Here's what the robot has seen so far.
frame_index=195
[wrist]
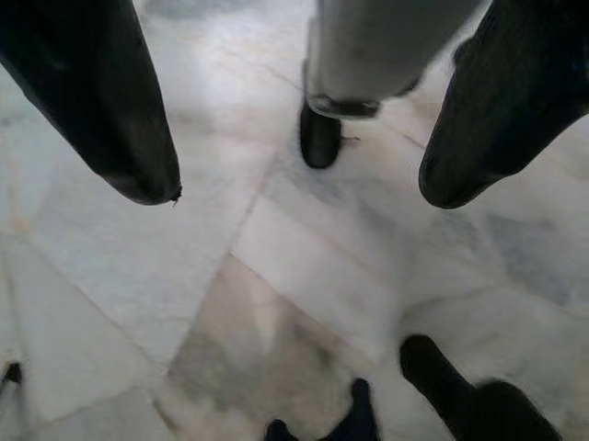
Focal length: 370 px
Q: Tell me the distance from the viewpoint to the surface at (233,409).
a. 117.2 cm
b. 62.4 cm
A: b.
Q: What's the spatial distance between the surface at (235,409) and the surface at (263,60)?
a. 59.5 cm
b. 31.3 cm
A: a.
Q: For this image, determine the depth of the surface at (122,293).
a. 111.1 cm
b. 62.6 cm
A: b.
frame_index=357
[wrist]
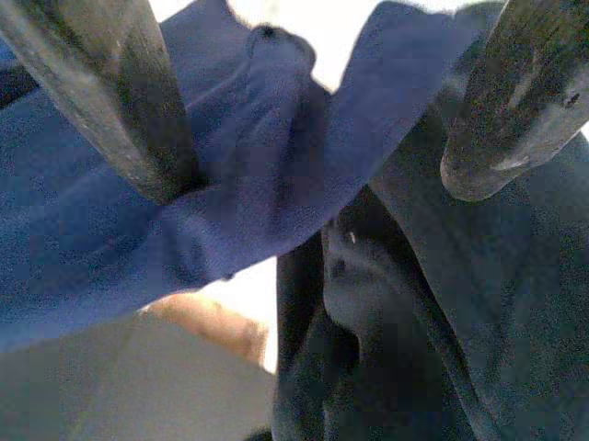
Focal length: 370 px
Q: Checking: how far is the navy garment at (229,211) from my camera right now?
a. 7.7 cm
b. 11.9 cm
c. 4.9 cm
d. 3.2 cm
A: a.
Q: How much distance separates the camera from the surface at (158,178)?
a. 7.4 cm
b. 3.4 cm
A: a.
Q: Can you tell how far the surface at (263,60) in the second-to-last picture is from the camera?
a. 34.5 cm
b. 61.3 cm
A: b.
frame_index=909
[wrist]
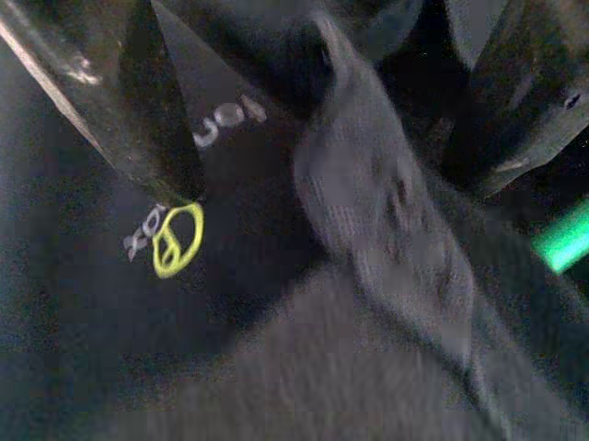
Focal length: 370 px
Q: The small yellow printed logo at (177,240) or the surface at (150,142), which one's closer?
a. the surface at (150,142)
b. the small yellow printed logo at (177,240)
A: a.
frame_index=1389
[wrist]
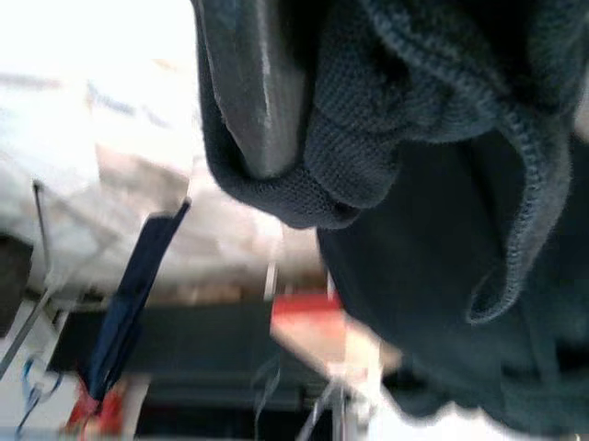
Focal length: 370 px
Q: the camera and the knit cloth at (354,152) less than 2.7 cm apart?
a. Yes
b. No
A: b.
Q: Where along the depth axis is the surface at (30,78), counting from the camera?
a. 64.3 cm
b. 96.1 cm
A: b.
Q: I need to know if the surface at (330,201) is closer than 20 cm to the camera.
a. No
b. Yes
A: b.
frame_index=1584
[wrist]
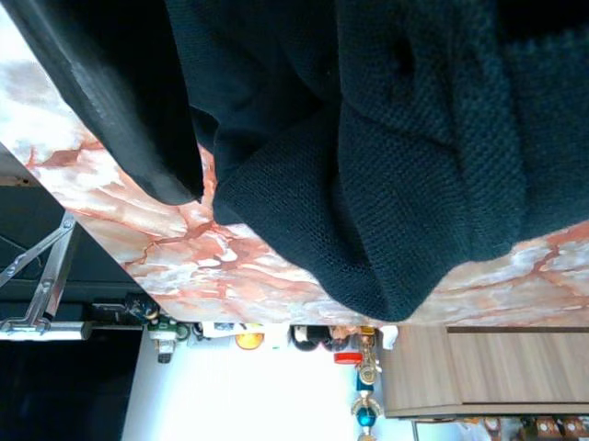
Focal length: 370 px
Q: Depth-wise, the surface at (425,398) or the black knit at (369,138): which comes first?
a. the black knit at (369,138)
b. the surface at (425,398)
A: a.
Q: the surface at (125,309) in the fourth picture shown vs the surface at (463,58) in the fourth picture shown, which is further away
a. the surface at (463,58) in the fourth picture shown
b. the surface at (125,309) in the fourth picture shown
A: b.
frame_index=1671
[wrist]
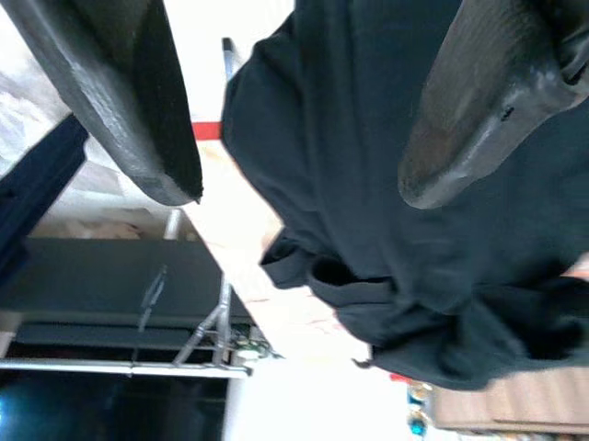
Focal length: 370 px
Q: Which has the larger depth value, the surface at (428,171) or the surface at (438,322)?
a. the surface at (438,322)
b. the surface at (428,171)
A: a.
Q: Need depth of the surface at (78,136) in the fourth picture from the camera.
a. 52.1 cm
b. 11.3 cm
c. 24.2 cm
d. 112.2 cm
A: d.
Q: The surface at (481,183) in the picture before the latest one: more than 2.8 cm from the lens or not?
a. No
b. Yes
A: b.
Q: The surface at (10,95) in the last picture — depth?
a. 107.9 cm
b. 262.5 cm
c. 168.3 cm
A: a.
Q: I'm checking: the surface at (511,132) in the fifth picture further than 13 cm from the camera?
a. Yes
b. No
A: b.
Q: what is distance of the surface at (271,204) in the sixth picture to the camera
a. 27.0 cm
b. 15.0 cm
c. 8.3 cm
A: a.
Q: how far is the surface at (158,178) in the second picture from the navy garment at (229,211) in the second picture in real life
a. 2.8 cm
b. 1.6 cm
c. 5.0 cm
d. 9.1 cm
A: b.
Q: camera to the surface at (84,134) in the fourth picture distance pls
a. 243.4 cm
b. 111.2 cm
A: b.
